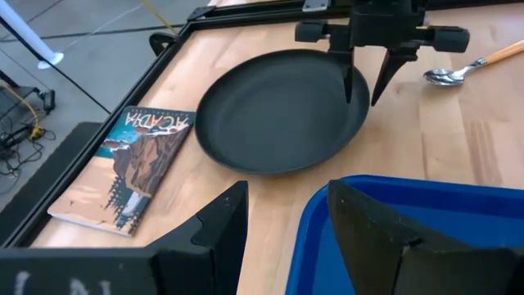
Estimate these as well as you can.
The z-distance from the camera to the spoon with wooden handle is 36.3 cm.
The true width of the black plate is 24.9 cm.
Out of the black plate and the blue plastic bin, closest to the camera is the blue plastic bin.
